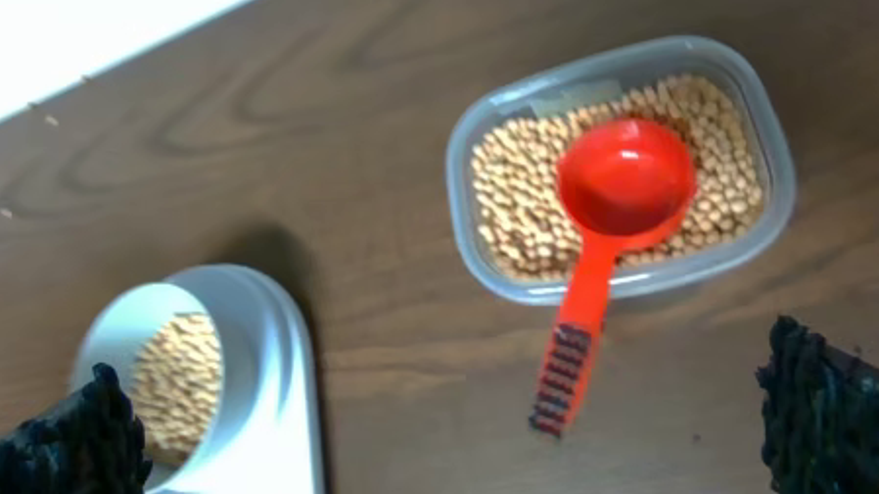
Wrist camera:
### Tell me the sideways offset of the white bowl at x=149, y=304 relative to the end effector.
left: 181 mm

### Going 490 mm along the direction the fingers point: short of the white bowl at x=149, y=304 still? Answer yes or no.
no

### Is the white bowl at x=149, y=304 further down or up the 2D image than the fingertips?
up

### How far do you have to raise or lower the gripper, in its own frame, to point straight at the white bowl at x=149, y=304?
down: 168 mm

